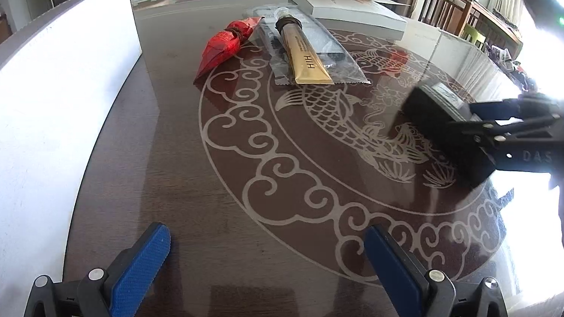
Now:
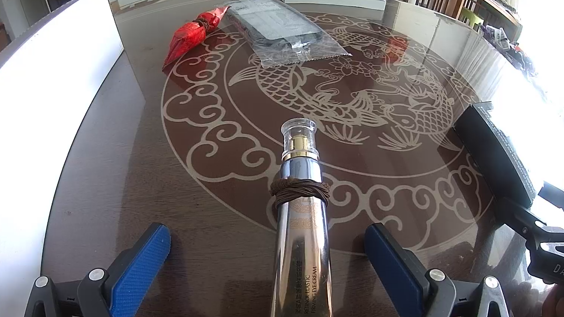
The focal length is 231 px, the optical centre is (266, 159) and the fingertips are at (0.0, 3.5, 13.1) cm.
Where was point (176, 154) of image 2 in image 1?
[229, 190]
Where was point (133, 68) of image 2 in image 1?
[151, 76]
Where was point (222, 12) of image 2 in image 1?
[255, 23]
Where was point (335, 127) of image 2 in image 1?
[387, 165]
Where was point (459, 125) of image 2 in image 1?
[480, 158]
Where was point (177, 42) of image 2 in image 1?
[212, 53]
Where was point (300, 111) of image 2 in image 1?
[354, 146]
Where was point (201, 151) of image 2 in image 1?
[258, 189]
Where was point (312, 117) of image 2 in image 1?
[366, 153]
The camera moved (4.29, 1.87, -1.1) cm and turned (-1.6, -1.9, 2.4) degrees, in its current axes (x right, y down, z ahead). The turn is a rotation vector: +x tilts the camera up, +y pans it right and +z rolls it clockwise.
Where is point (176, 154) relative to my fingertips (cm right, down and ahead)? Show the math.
In image 1: (229, 190)
Lens distortion: small
Corrected for the turn = (229, 190) rotated by (1.6, 1.9, -2.4) degrees = (238, 185)
Shift in x = 238 - 176 = 62 px
Pixels from centre = 238 - 266 = -28 px
Depth = (focal length * move right - pixels from centre * move ahead) / shift = (231 * 4.29 - (-28) * (-1.1)) / 62 = (990.99 - 30.8) / 62 = 960.19 / 62 = 15.5 cm
Right of the camera: about -6.3 cm
Down from the camera: about -0.3 cm
From the fingertips = (right, down, depth) - fingertips = (-6.3, -0.3, 15.5) - (0.0, 3.5, 13.1) = (-6.3, -3.8, 2.4) cm
Is that point where the fingertips would close? no
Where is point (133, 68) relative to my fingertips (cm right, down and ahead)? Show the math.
In image 1: (151, 76)
Lens distortion: too large to triangulate
Estimated depth: about 21.3 cm
Right of the camera: about -14.9 cm
Down from the camera: about -10.2 cm
From the fingertips = (right, down, depth) - fingertips = (-14.9, -10.2, 21.3) - (0.0, 3.5, 13.1) = (-14.9, -13.7, 8.2) cm
Is that point where the fingertips would close? no
